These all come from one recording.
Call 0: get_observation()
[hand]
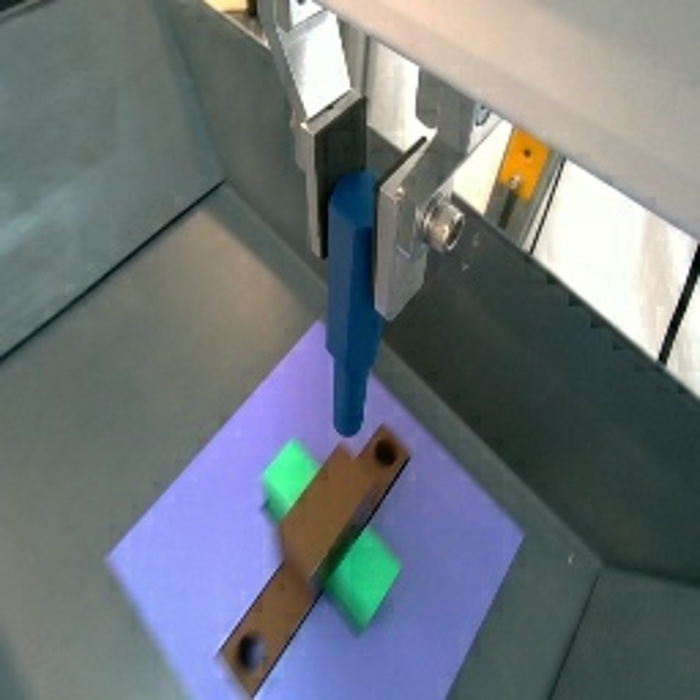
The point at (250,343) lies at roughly 465 mm from the camera.
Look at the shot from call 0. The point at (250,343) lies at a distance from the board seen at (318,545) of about 247 mm.
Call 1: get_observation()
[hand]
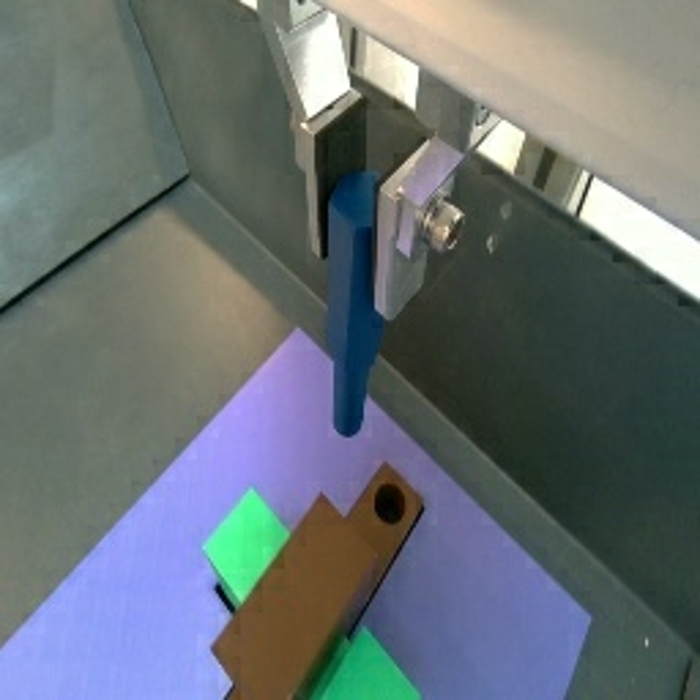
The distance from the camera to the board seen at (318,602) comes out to 160 mm.
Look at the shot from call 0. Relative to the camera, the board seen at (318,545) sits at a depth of 253 mm.
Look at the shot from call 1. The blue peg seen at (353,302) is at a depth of 150 mm.
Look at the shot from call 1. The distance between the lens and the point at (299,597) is 160 mm.
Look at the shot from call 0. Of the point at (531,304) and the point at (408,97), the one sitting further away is the point at (408,97).
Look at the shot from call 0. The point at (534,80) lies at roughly 64 mm from the camera.
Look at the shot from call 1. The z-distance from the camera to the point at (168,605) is 229 mm.
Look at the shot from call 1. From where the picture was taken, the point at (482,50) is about 70 mm away.
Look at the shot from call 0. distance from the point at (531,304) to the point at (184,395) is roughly 335 mm
